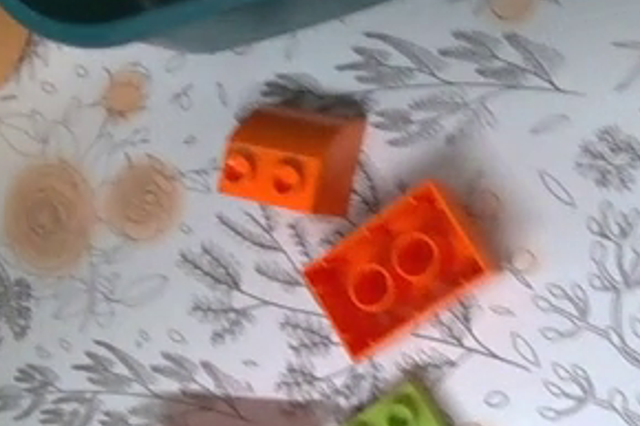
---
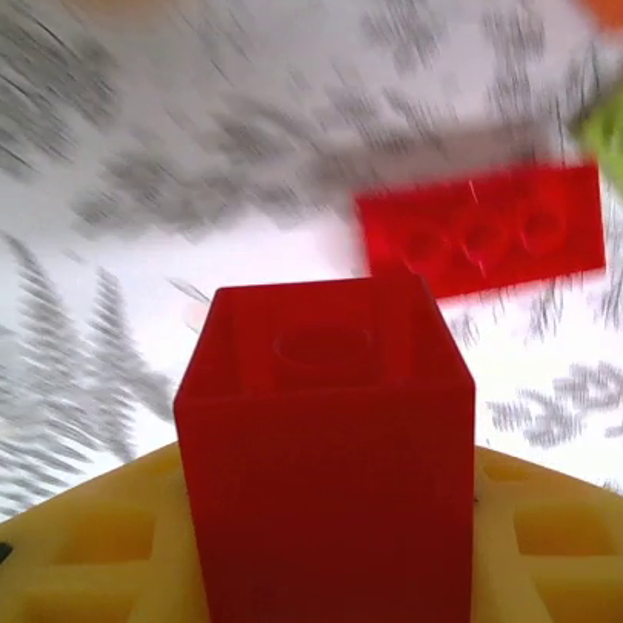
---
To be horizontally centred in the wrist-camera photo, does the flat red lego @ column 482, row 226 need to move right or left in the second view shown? left
